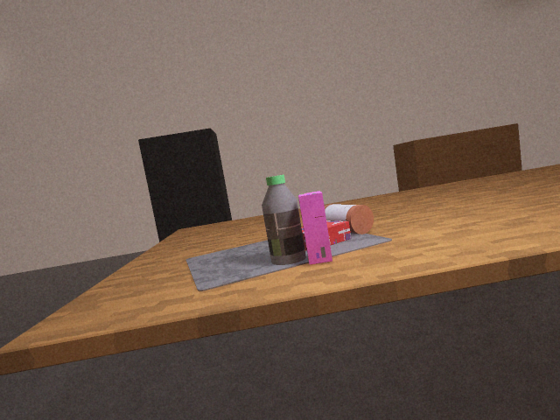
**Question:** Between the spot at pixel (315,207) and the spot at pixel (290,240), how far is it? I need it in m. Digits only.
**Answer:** 0.07

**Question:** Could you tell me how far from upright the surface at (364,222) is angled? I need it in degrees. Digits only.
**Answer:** 0

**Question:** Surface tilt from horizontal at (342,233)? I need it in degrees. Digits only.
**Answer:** 90

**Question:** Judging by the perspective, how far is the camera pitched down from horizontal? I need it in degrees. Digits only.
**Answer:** 6

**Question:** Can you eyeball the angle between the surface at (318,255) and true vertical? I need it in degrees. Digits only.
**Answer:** 0

